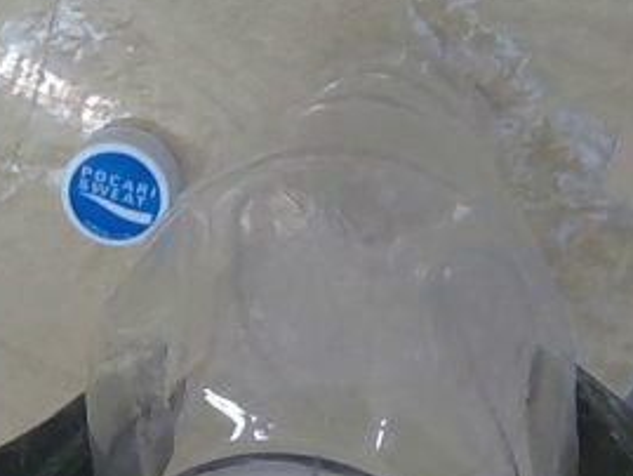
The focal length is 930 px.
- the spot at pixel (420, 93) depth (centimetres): 25.5
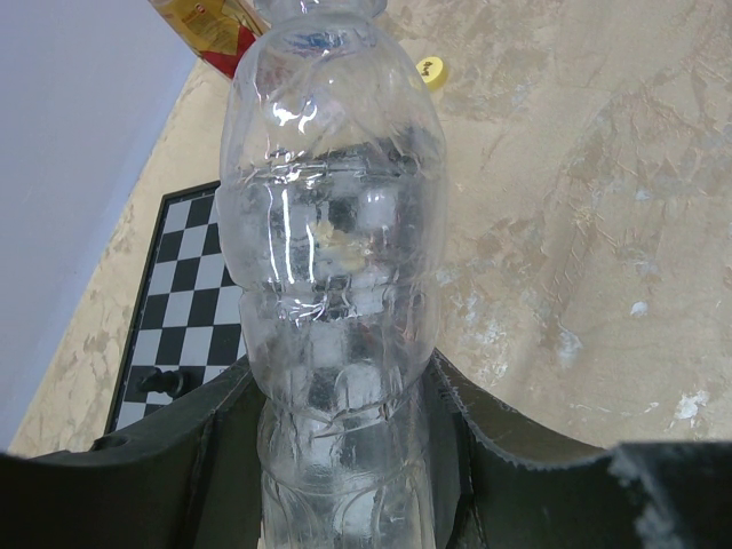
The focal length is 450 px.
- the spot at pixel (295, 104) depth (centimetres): 8.8
